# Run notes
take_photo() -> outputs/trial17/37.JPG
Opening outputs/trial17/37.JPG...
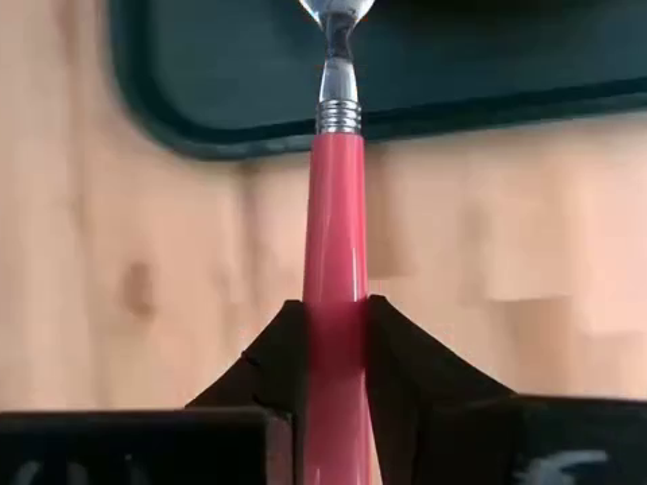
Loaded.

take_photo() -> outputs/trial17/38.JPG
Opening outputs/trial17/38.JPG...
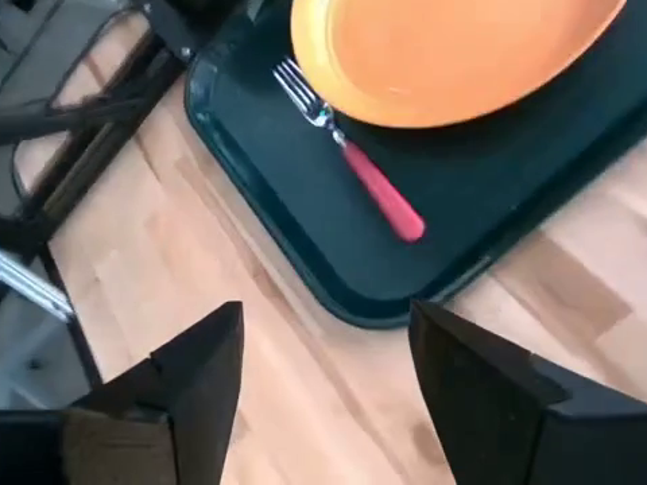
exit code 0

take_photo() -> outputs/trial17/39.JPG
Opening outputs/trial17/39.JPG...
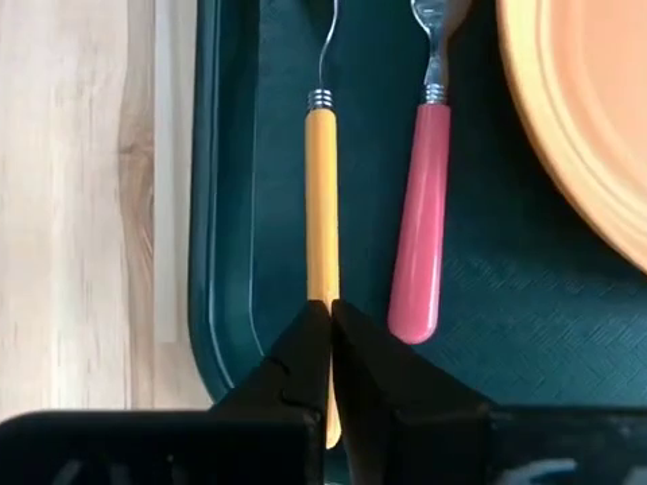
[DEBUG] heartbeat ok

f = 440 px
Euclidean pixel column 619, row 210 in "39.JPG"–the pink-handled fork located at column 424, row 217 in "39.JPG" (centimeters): 7.3
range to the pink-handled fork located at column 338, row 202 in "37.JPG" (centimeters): 10.5
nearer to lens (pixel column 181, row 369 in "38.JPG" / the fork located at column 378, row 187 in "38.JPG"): pixel column 181, row 369 in "38.JPG"
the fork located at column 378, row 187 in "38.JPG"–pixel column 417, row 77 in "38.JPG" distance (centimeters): 9.1
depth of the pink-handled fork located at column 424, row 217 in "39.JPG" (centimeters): 18.1
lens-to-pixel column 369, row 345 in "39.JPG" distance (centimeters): 7.9
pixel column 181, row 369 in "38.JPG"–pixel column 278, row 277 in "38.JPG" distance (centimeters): 31.0
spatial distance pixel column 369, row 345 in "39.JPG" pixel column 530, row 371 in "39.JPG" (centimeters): 13.6
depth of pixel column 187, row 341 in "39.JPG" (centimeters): 17.8
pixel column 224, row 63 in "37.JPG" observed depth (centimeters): 23.9
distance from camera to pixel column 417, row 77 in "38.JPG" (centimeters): 34.5
